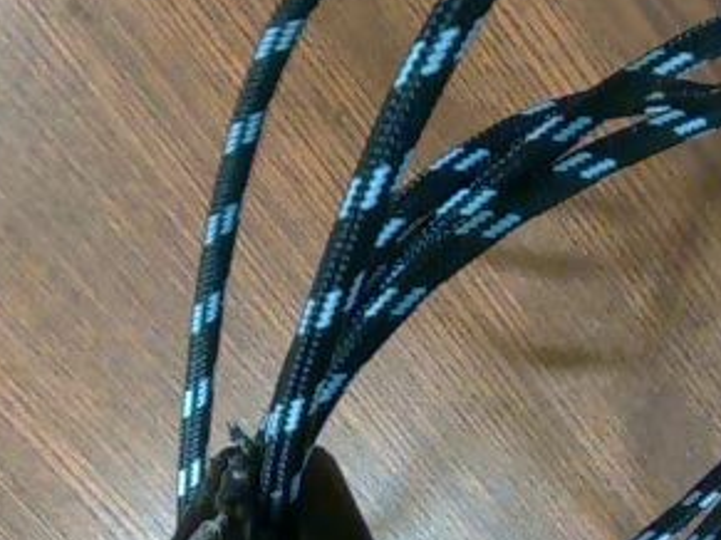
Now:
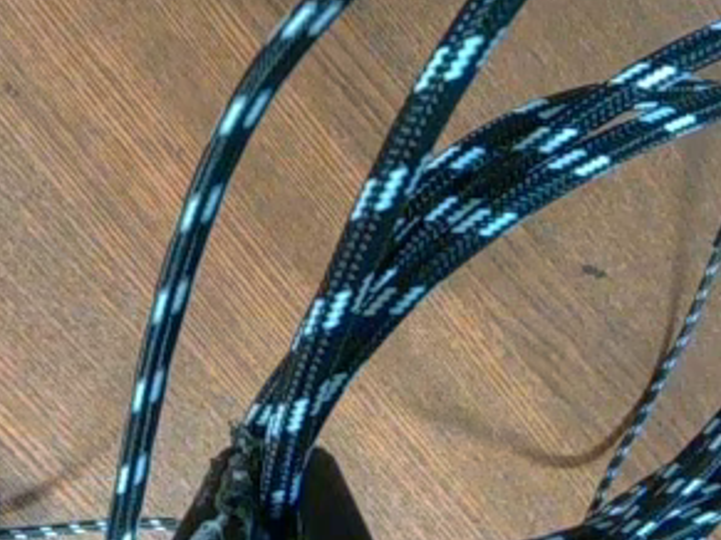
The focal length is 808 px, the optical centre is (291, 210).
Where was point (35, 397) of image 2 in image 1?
[124, 452]
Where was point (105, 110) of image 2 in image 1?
[221, 42]
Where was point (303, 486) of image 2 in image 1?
on the gripper
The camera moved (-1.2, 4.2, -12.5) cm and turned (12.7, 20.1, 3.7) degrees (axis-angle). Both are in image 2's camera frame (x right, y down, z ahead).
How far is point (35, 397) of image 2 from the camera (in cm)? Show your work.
In image 1: (124, 452)
Lens distortion: small
Without the rotation = (124, 452) rotated by (-12.7, -20.1, -3.7) degrees = (-222, 750)
Shift in y = 750 - 397 = 353 px
Pixels from centre = 750 - 210 = 540 px
Depth = (focal length * move down - pixels from centre * move ahead) / shift = (808 * 4.2 - 540 * (-12.5)) / 353 = (3393.6 - (-6750)) / 353 = 10143.6 / 353 = 28.7 cm
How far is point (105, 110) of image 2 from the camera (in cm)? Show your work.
In image 1: (221, 42)
Lens distortion: small
Without the rotation = (221, 42) rotated by (-12.7, -20.1, -3.7) degrees = (-89, 233)
Shift in x = -89 - 105 = -194 px
Pixels from centre = -89 - 291 = -380 px
Depth = (focal length * move right - pixels from centre * move ahead) / shift = (808 * (-1.2) - (-380) * (-12.5)) / (-194) = (-969.6 - 4750) / (-194) = -5719.6 / (-194) = 29.5 cm
